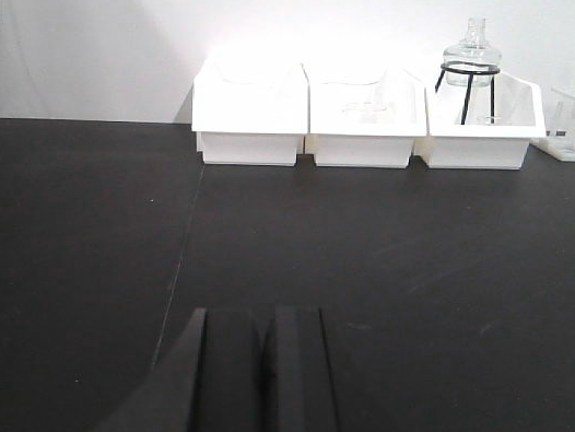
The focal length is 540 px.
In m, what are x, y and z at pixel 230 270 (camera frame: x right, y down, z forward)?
(-0.051, 0.049, 0.478)

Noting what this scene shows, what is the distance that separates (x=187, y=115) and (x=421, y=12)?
0.41m

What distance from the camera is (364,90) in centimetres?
72.7

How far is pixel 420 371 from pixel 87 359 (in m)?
0.22

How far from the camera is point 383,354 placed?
386mm

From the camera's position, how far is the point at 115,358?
364 mm

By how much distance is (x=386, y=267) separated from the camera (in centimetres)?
49.7

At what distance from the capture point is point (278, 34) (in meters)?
0.85

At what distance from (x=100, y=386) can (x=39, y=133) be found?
58.3cm

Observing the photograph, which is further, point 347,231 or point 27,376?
point 347,231

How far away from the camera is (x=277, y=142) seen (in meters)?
0.72

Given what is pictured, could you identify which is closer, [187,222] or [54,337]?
[54,337]

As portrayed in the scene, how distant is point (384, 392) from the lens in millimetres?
352

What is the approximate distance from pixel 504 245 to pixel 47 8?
72.1 cm

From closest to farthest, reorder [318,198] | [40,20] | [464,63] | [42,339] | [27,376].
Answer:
[27,376], [42,339], [318,198], [464,63], [40,20]

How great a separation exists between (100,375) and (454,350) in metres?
0.24

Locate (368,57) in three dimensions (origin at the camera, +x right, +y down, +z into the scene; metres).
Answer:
(0.132, -0.258, 0.885)

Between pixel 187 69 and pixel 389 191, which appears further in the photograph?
pixel 187 69

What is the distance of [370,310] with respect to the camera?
1.424 ft

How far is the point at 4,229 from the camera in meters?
0.52

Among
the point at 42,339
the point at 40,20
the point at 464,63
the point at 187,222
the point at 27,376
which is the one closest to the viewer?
the point at 27,376

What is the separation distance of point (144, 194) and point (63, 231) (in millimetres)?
116

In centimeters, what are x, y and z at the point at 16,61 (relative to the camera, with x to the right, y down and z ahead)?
(-42.8, -24.4, 83.9)
